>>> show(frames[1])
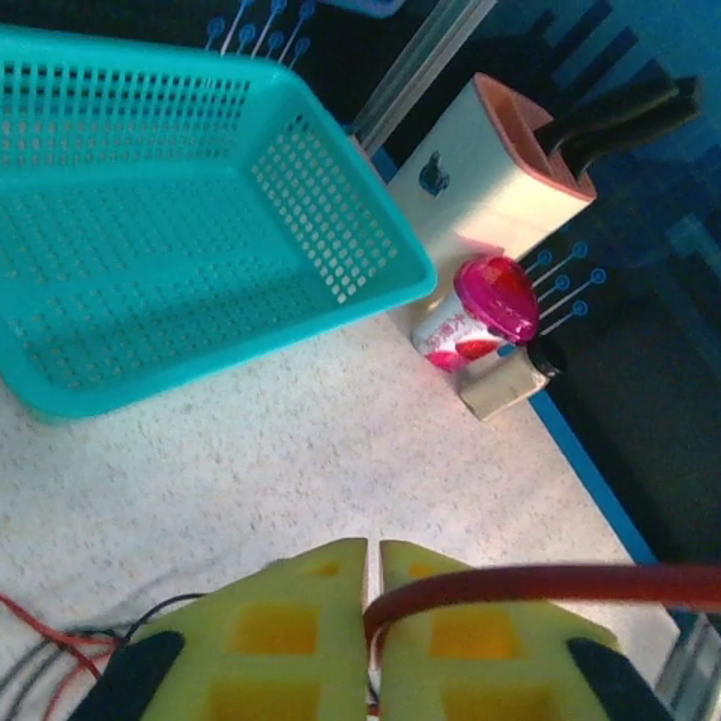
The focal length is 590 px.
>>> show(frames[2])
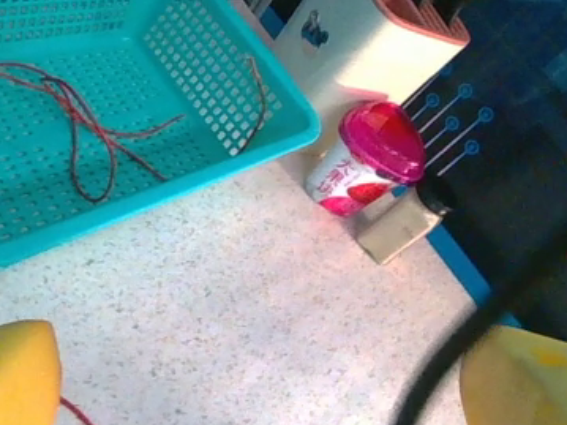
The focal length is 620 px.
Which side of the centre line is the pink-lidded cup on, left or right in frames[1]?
right
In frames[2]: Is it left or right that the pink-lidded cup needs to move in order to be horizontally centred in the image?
left
